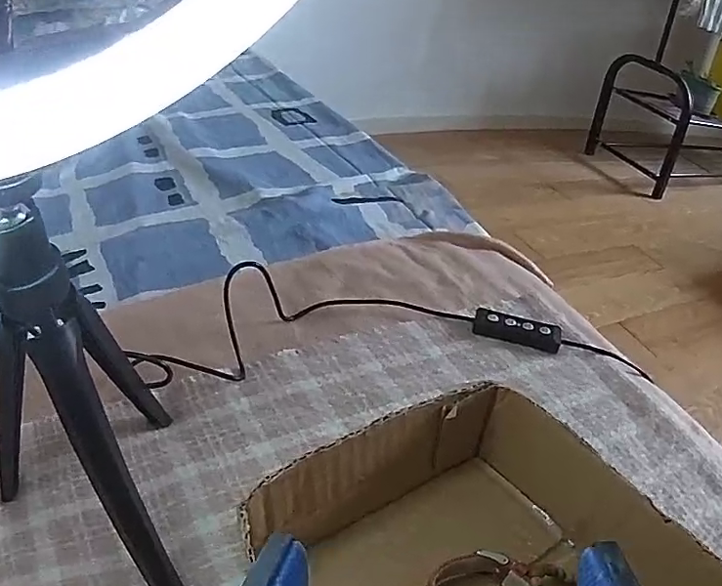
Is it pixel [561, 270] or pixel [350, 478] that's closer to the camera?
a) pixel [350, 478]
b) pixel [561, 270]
a
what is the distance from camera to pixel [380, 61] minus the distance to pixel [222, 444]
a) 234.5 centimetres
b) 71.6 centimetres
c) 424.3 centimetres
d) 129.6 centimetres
d
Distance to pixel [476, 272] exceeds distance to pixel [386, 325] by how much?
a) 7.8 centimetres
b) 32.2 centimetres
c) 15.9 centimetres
a
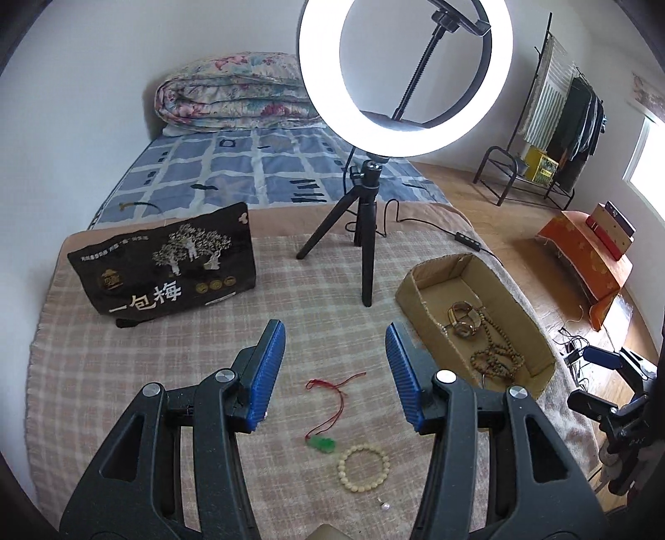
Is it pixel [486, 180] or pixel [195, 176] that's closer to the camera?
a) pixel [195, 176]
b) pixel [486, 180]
a
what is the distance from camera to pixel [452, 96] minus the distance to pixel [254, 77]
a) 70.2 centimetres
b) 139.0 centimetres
a
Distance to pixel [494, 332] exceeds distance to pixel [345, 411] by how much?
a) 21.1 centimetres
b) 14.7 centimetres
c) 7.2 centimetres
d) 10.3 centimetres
d
